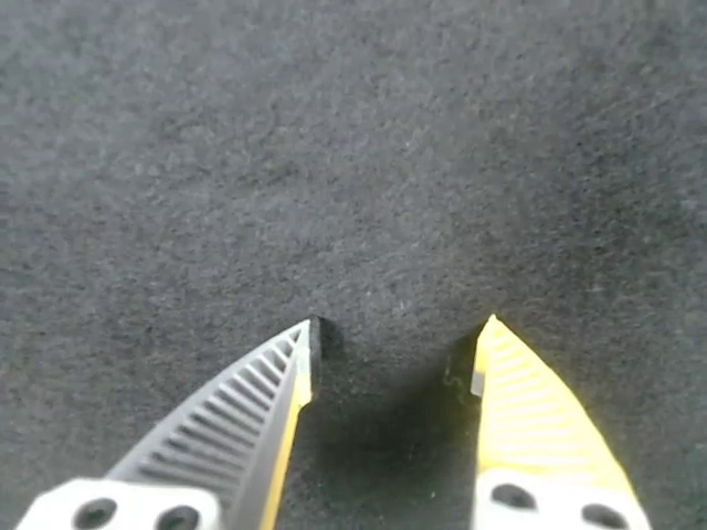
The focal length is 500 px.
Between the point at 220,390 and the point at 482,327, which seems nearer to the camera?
the point at 220,390

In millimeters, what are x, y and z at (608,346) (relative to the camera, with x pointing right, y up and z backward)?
(63, -20, -119)

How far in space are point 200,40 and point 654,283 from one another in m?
0.11

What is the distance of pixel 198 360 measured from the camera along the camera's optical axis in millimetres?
121

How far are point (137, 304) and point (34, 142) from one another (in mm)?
40

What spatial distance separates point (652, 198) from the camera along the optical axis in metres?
0.11

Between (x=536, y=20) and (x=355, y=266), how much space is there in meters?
0.06

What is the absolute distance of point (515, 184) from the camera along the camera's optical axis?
10.5cm

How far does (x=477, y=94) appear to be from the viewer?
0.10 m

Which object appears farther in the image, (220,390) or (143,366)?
(143,366)

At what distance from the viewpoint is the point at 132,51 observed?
0.10 m

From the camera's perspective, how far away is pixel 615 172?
10.6cm

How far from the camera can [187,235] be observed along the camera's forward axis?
0.365 feet

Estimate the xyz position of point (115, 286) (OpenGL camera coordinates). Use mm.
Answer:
(-52, -6, -115)

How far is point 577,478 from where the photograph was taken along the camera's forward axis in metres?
0.08

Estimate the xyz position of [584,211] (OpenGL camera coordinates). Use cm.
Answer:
(5.2, 1.0, -10.7)

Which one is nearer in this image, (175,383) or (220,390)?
(220,390)

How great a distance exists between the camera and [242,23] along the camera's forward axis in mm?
97

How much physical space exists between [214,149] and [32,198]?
0.136ft

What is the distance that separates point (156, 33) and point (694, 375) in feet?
0.47
